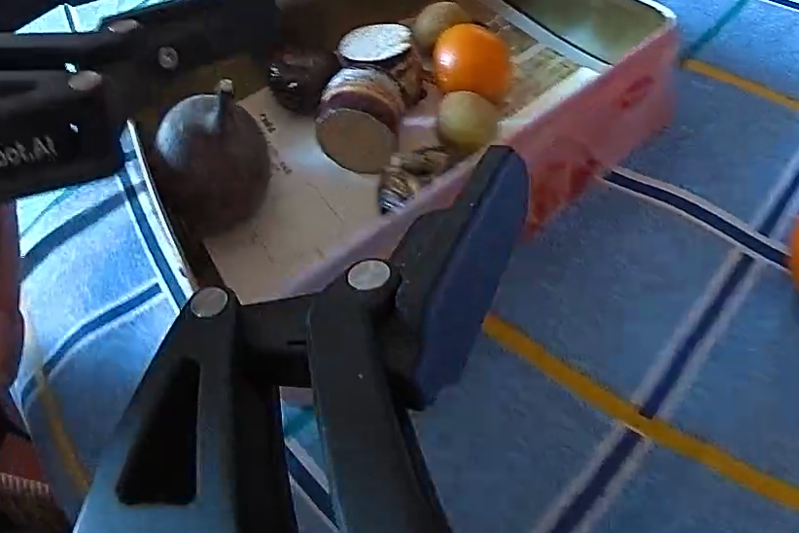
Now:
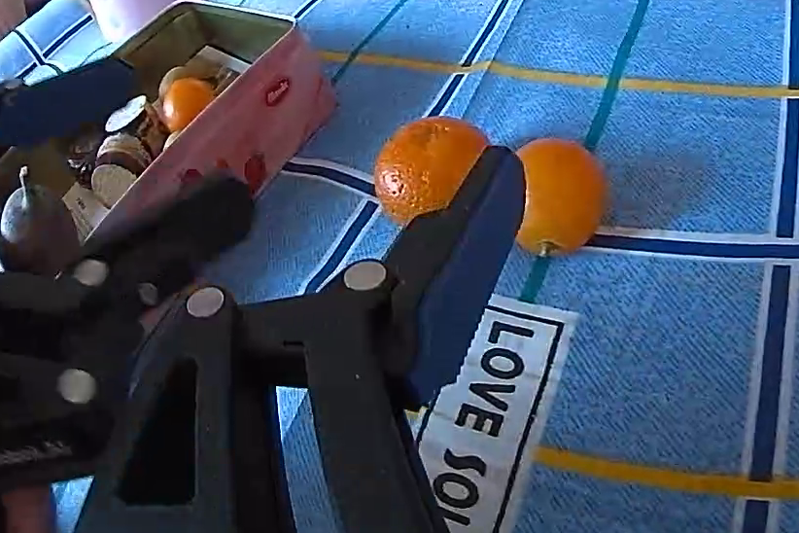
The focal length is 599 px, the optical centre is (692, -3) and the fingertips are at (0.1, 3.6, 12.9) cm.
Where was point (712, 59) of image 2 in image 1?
out of view
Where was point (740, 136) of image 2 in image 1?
out of view
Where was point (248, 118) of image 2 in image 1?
[599, 117]
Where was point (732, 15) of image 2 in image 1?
out of view
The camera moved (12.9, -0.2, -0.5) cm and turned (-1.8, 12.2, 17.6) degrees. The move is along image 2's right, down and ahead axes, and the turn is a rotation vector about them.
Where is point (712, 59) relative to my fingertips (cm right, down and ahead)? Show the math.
Match in image 1: out of view, so can't triangulate
Depth ≈ 26.7 cm
Right of the camera = (x - centre x) * depth / focal length = (712 - 692) * 26.7 / 599 = 0.9 cm
Down from the camera = (y - centre y) * depth / focal length = (59 - (-3)) * 26.7 / 599 = 2.8 cm
From the fingertips = (right, down, depth) - fingertips = (0.9, 2.8, 26.7) - (0.1, 3.6, 12.9) = (0.8, -0.8, 13.8) cm
Between the fingers? no
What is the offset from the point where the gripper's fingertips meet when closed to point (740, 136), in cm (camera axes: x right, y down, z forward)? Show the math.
Match in image 1: out of view, so can't triangulate
Depth ≈ 22.6 cm
Right of the camera ≈ 1.8 cm
Down from the camera ≈ 5.4 cm
From the fingertips = (right, down, depth) - fingertips = (1.8, 5.4, 22.6) - (0.1, 3.6, 12.9) = (1.7, 1.8, 9.7) cm
Between the fingers? no
